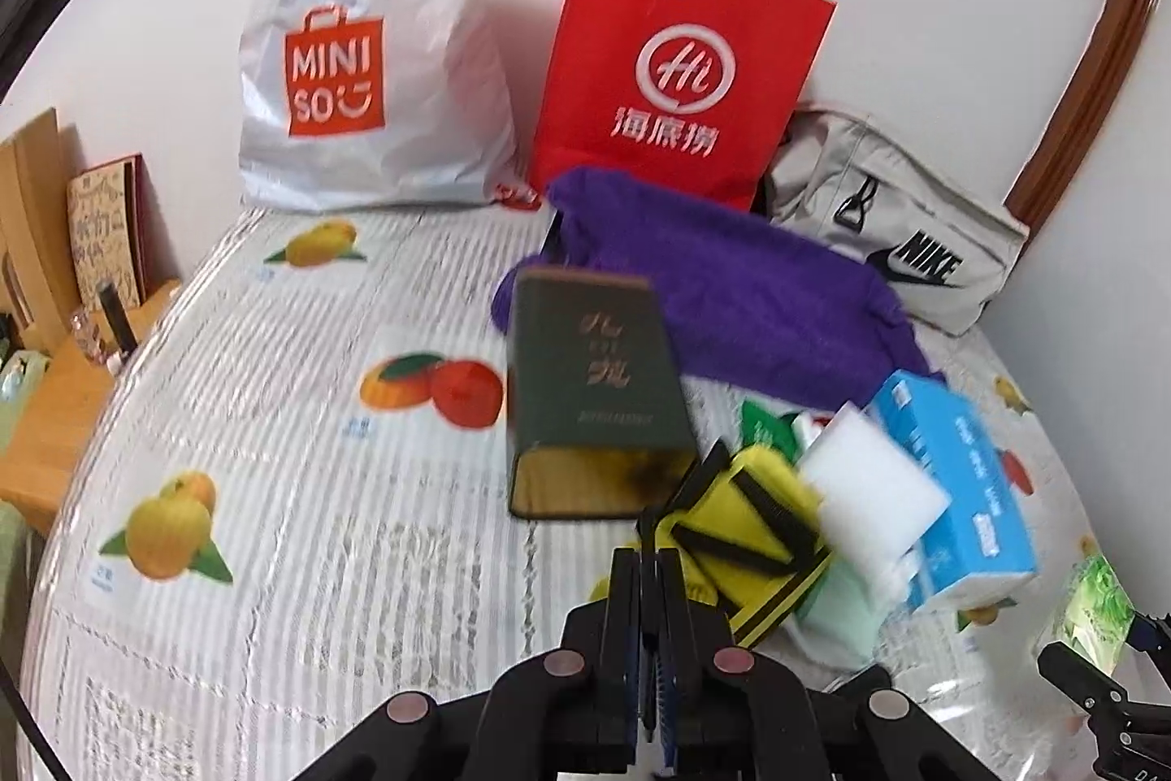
Does the right half of the photo contain less or more of the white plastic bag at pixel x=376, y=97 than the left half? less
Would tapping the purple towel at pixel x=765, y=310 from the left move it closer to the middle of the image? no
